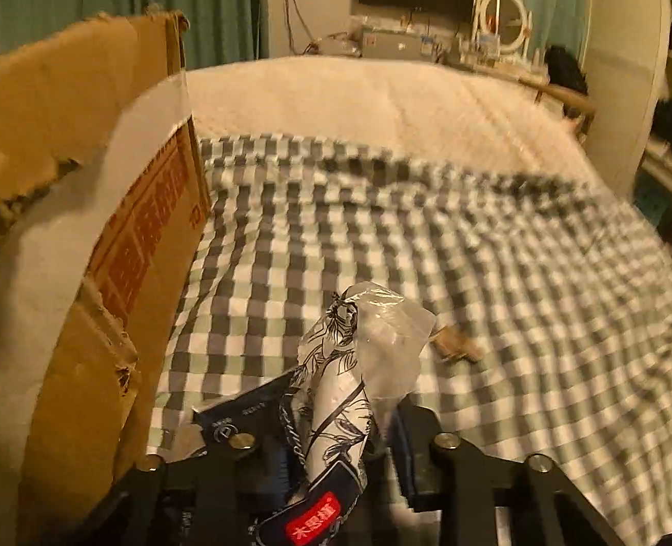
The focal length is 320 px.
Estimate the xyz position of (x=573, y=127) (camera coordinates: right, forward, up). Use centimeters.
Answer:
(117.0, 112.1, 76.6)

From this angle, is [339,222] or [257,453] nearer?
[257,453]

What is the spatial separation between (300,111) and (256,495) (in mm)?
300

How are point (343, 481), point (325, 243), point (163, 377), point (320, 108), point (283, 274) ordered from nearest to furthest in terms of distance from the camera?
point (343, 481) → point (163, 377) → point (283, 274) → point (325, 243) → point (320, 108)

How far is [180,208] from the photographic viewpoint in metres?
0.154

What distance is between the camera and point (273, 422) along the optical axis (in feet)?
0.297

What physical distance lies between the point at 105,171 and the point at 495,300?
192mm

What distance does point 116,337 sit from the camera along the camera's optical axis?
8.4cm

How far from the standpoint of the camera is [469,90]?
31.1 centimetres

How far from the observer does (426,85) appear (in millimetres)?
318

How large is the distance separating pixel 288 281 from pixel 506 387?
0.120m

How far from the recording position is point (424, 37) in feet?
4.297

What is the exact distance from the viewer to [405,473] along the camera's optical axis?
6.8cm

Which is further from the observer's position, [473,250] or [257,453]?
[473,250]

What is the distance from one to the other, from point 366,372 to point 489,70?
1917 millimetres

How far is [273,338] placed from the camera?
5.50 inches

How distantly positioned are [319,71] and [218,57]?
188.5cm

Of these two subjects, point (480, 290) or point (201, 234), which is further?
point (201, 234)

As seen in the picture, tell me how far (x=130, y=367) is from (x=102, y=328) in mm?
23

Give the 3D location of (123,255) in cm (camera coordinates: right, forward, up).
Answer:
(-7.5, 9.4, 0.8)

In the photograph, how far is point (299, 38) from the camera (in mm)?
1557

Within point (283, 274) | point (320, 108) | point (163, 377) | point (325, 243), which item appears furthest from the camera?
point (320, 108)

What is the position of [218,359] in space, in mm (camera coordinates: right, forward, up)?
(-53, 130, -38)
